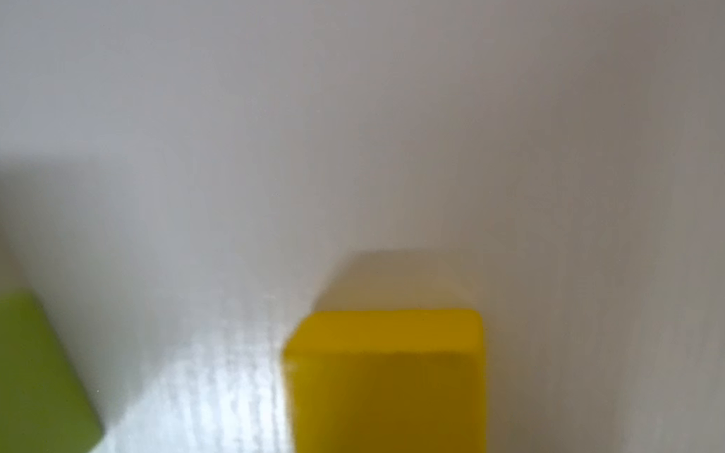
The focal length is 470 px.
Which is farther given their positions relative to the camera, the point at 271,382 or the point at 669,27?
the point at 271,382

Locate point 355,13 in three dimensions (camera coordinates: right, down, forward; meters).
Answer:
(0.000, -0.029, 0.074)

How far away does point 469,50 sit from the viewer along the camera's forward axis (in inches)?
2.88

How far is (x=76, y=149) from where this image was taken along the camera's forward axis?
8.4 centimetres

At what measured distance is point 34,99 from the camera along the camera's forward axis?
8.2 centimetres

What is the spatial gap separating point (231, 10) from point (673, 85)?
6.7cm

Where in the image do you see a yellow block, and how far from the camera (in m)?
[391, 440], 0.067 m

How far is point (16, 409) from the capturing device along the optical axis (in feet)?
0.271

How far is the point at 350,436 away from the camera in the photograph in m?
0.068

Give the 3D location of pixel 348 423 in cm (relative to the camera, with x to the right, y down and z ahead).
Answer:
(-0.2, 2.7, 6.8)

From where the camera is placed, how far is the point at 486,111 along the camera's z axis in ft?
0.245

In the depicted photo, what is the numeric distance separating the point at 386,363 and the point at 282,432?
0.126 ft

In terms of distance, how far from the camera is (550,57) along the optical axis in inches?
2.81

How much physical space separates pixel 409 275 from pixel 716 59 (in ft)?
0.190

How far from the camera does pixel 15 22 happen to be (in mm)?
80

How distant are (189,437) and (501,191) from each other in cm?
7.3
